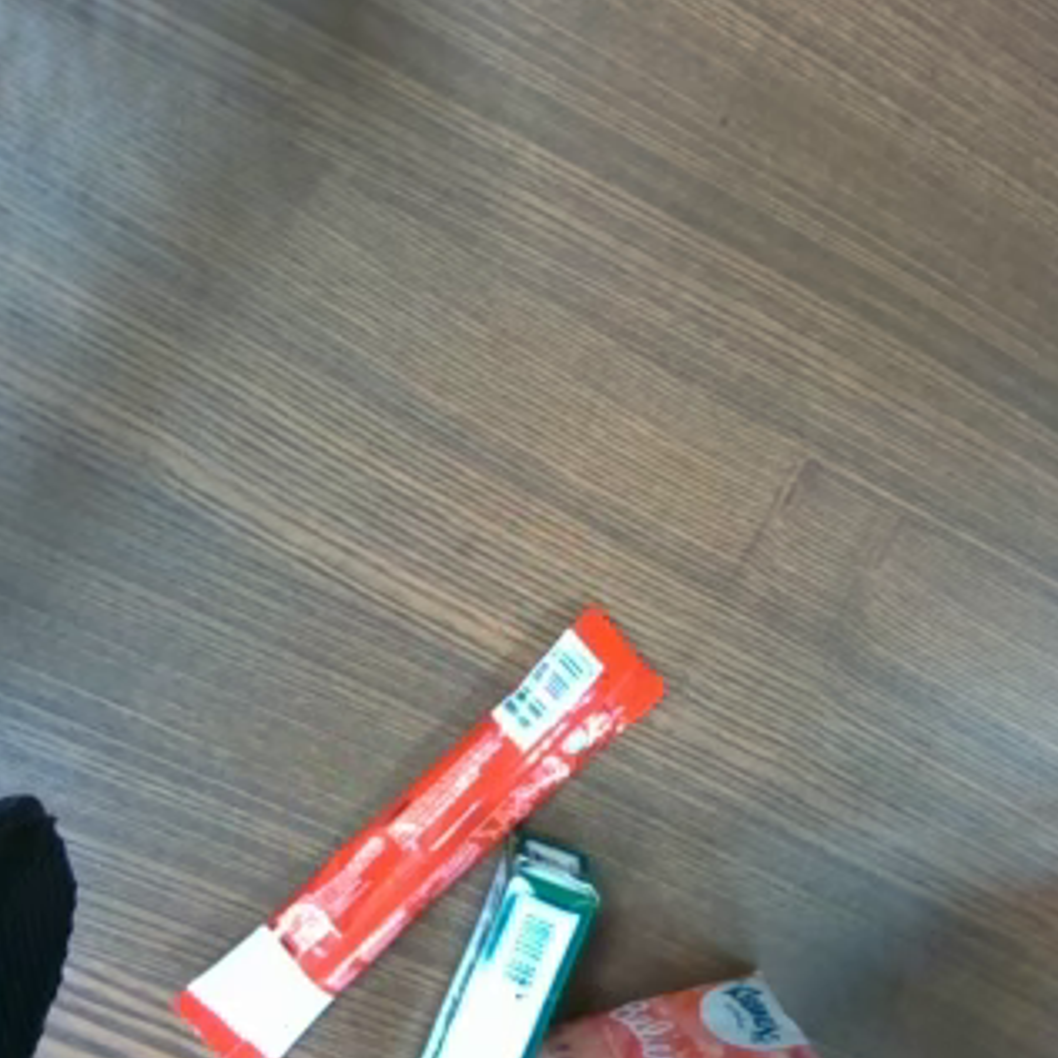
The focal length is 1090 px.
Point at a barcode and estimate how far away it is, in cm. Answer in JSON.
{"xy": [567, 667], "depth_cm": 31.1}
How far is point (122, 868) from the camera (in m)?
0.29
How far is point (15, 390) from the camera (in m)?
0.28
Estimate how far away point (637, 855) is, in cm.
32.3
